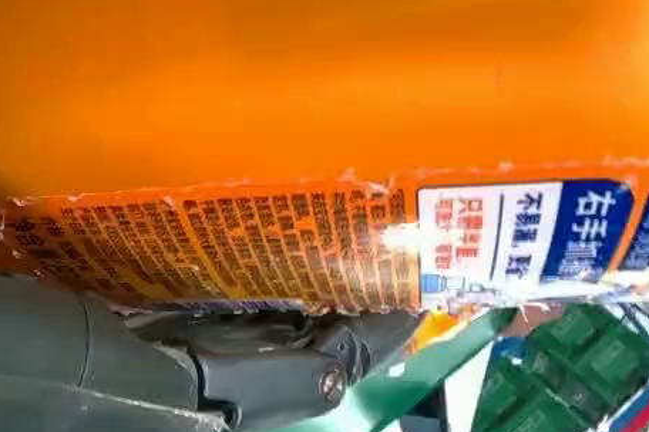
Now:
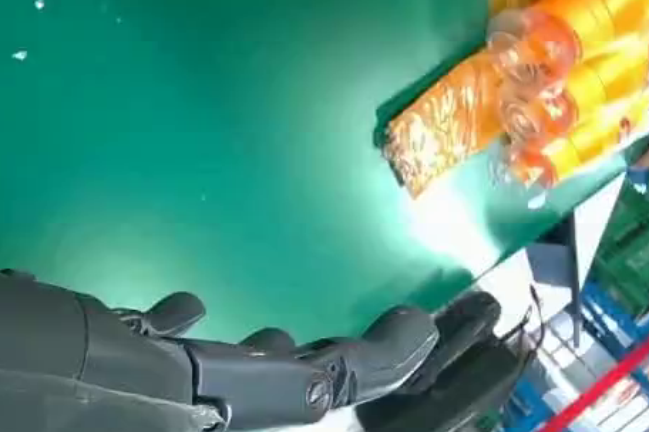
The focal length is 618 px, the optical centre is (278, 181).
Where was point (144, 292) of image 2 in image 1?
out of view
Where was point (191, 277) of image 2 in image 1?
out of view
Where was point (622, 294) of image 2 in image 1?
out of view
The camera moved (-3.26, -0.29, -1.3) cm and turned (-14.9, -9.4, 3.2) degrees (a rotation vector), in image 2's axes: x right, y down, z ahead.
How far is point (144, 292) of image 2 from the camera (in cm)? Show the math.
In image 1: out of view, so can't triangulate
Depth: about 43.3 cm
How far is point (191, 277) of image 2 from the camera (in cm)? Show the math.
In image 1: out of view, so can't triangulate
Depth: about 45.5 cm
